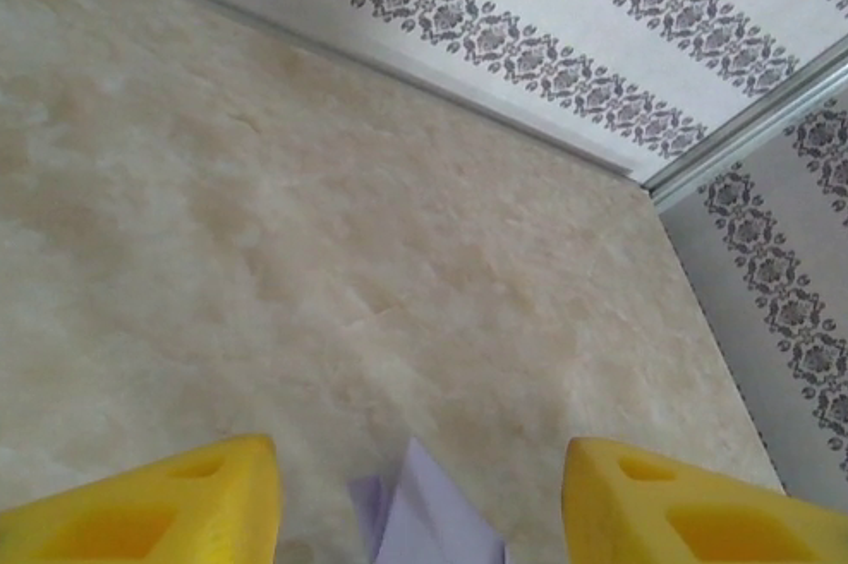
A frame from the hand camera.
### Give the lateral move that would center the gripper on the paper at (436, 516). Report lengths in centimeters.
1.0 right

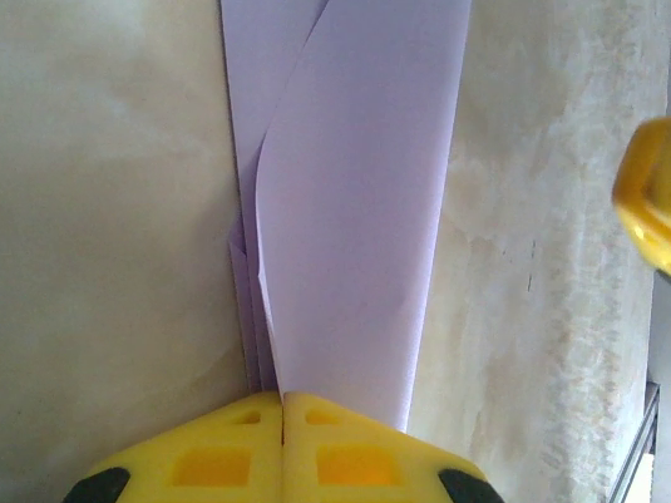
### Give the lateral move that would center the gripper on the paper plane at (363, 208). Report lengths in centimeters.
1.6 right

